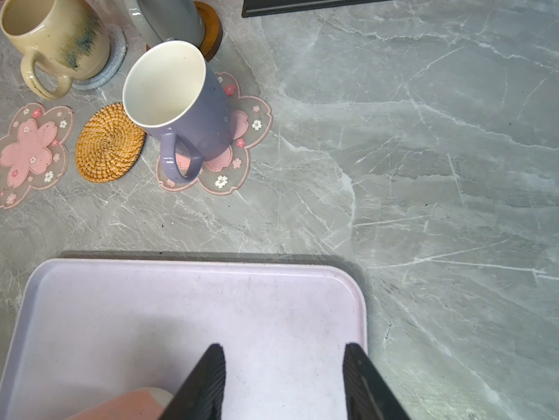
**Question:** If a tool sits on the left side of the lavender mug at [173, 93] in the camera's view and pushes it sideways, will the lavender mug at [173, 93] move away from the gripper?
**Answer:** no

**Question:** If this photo were printed on thin paper and viewed through the back against a light, would the lavender mug at [173, 93] appear to the right or left of the beige mug at [51, 24]?
**Answer:** left

**Question:** Seen from the camera, would moving leftward make the gripper's sideways miss of the beige mug at [51, 24] worse?
**Answer:** no

**Question:** Reading the image line by line, starting at the top like a page of text, which of the beige mug at [51, 24] or the lavender mug at [173, 93] comes later?
**Answer:** the lavender mug

**Question:** Which of the lavender mug at [173, 93] or the beige mug at [51, 24] sits with a smaller gap to the image's upper border?
**Answer:** the beige mug

